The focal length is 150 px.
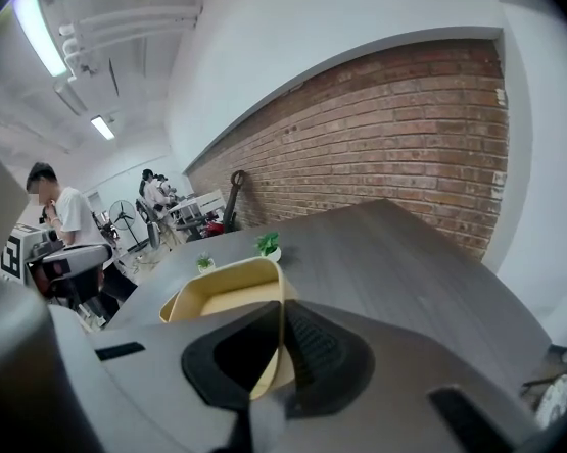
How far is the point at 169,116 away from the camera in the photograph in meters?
2.704

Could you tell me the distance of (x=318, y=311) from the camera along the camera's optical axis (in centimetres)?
8.8

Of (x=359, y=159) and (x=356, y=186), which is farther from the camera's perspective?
(x=356, y=186)

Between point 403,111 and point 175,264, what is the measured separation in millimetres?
1198

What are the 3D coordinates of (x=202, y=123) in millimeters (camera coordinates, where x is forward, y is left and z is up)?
(1511, 967, 1232)

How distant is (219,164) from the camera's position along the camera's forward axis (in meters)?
1.987

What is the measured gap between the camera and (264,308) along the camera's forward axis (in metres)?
0.095

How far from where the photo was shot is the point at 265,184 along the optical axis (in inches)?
55.01

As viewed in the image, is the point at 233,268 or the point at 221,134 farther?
the point at 221,134

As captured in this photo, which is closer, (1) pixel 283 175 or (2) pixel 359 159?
(2) pixel 359 159

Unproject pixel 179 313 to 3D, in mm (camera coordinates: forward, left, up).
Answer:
(152, 127, -107)

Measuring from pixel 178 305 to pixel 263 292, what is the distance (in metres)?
0.111

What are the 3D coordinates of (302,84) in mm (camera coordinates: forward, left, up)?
(677, -110, 806)

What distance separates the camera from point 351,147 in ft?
2.288

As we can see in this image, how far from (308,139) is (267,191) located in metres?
0.683

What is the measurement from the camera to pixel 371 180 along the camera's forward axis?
0.705 meters

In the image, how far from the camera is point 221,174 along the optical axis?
6.847 ft

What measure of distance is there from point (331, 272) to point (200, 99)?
2.071m

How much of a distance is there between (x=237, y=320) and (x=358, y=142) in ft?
2.786

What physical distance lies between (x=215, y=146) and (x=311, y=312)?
7.492ft

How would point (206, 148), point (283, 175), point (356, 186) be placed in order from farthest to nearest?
point (206, 148) → point (283, 175) → point (356, 186)

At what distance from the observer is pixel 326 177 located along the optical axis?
0.898 m

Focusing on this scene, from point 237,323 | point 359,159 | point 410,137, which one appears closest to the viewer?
point 237,323
